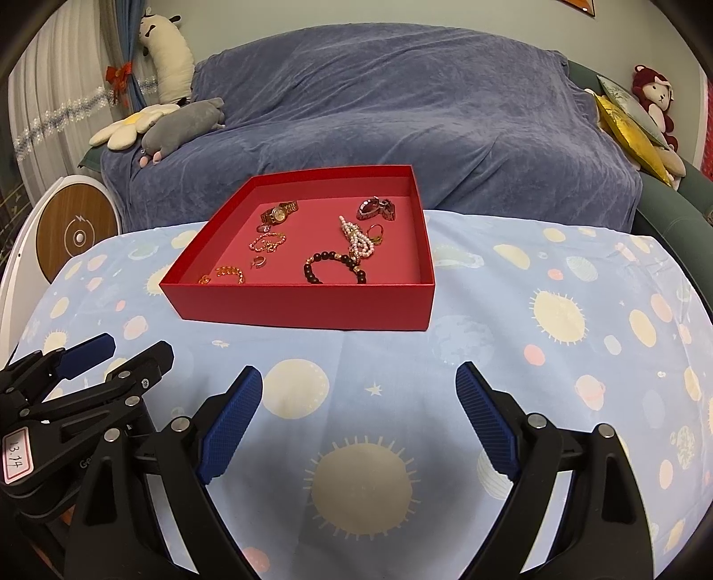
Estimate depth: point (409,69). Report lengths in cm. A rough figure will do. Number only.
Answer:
85
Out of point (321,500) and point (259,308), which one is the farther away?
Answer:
point (259,308)
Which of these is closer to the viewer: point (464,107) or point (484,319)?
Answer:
point (484,319)
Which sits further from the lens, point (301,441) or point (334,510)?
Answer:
point (301,441)
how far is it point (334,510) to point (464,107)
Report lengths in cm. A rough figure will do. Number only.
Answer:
119
